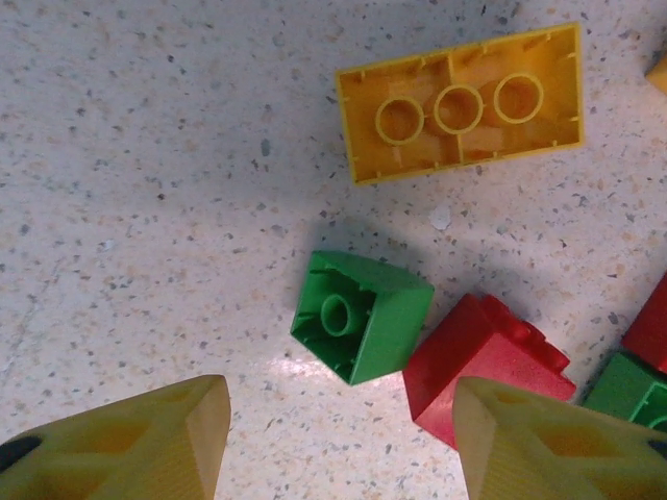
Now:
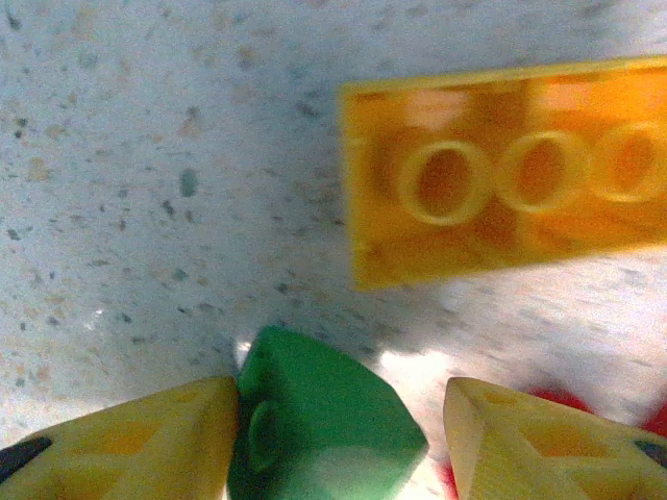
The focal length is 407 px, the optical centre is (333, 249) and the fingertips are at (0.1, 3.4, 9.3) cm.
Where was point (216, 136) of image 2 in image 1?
[280, 120]
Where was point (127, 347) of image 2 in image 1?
[230, 256]
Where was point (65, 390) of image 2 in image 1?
[193, 286]
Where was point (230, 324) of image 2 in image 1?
[292, 239]
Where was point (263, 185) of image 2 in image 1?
[307, 147]
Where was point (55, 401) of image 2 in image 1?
[188, 293]
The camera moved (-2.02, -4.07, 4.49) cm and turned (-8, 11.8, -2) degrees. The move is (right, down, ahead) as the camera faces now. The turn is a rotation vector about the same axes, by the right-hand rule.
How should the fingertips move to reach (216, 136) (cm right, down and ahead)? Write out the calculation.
In image 1: (280, 120)
Lens distortion: small
Corrected for the turn = (280, 120) rotated by (8, -11.8, 2) degrees = (191, 42)
Disparity in y = 42 - 136 = -94 px
Pixels from centre = 42 - 249 = -207 px
Depth = (focal length * move down - pixels from centre * move ahead) / disparity = (407 * (-4.07) - (-207) * 4.49) / (-94) = (-1656.49 - (-929.43)) / (-94) = -727.06 / (-94) = 7.7 cm
Right of the camera = (x - centre x) * depth / focal length = (216 - 333) * 7.7 / 407 = -2.2 cm
Down from the camera = (y - centre y) * depth / focal length = (136 - 249) * 7.7 / 407 = -2.1 cm
From the fingertips = (right, down, depth) - fingertips = (-2.2, -2.1, 7.7) - (0.1, 3.4, 9.3) = (-2.3, -5.5, -1.6) cm
Between the fingers? no
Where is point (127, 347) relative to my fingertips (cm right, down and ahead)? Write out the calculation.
In image 1: (230, 256)
Lens distortion: small
Corrected for the turn = (230, 256) rotated by (8, -11.8, 2) degrees = (134, 192)
Disparity in y = 192 - 347 = -155 px
Pixels from centre = 192 - 249 = -57 px
Depth = (focal length * move down - pixels from centre * move ahead) / disparity = (407 * (-4.07) - (-57) * 4.49) / (-155) = (-1656.49 - (-255.93)) / (-155) = -1400.56 / (-155) = 9.0 cm
Right of the camera = (x - centre x) * depth / focal length = (127 - 333) * 9.0 / 407 = -4.6 cm
Down from the camera = (y - centre y) * depth / focal length = (347 - 249) * 9.0 / 407 = 2.2 cm
From the fingertips = (right, down, depth) - fingertips = (-4.6, 2.2, 9.0) - (0.1, 3.4, 9.3) = (-4.7, -1.2, -0.3) cm
Between the fingers? maybe
